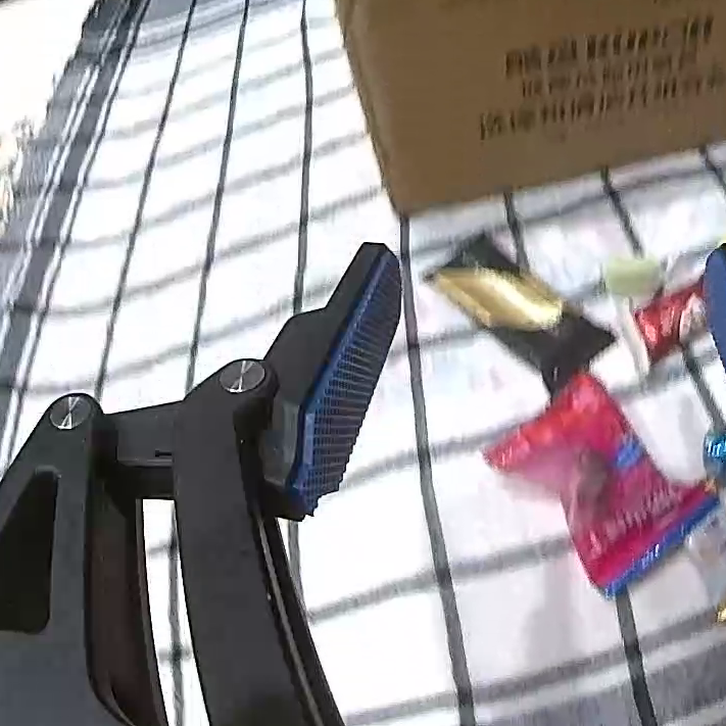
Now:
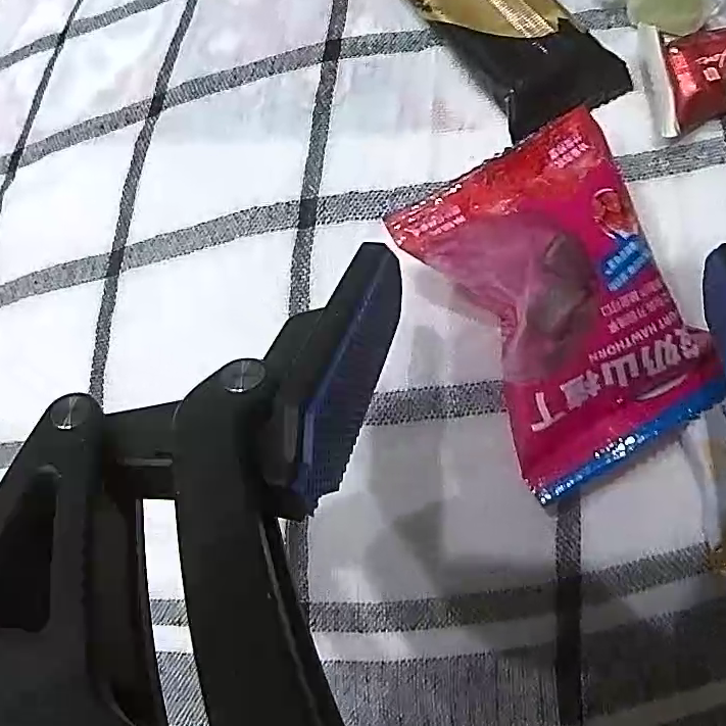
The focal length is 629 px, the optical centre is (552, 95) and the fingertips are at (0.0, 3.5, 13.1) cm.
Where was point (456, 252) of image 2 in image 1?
[530, 468]
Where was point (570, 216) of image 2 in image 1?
[592, 435]
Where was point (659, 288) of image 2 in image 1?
[651, 465]
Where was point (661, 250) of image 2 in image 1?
[650, 442]
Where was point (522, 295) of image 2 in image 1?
[571, 483]
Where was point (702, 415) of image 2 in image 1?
[694, 529]
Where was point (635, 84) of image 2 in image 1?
[618, 338]
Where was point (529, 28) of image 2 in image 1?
[544, 320]
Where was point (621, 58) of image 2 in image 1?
[606, 325]
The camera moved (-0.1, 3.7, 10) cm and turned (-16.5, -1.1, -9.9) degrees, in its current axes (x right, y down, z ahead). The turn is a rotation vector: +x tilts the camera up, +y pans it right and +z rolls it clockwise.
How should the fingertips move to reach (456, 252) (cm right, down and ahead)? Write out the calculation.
Same point in image 1: (530, 468)
Lens distortion: too large to triangulate
Depth by eye ≈ 13.2 cm
Right of the camera = (x - centre x) * depth / focal length = (456 - 552) * 13.2 / 629 = -2.0 cm
Down from the camera = (y - centre y) * depth / focal length = (252 - 95) * 13.2 / 629 = 3.3 cm
From the fingertips = (right, down, depth) - fingertips = (-2.0, 3.3, 13.2) - (0.0, 3.5, 13.1) = (-2.0, -0.2, 0.1) cm
Between the fingers? maybe
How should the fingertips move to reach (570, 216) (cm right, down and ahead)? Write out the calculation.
Same point in image 1: (592, 435)
Lens distortion: too large to triangulate
Depth by eye ≈ 13.5 cm
Right of the camera = (x - centre x) * depth / focal length = (570 - 552) * 13.5 / 629 = 0.4 cm
Down from the camera = (y - centre y) * depth / focal length = (216 - 95) * 13.5 / 629 = 2.6 cm
From the fingertips = (right, down, depth) - fingertips = (0.4, 2.6, 13.5) - (0.0, 3.5, 13.1) = (0.4, -0.9, 0.4) cm
Between the fingers? maybe
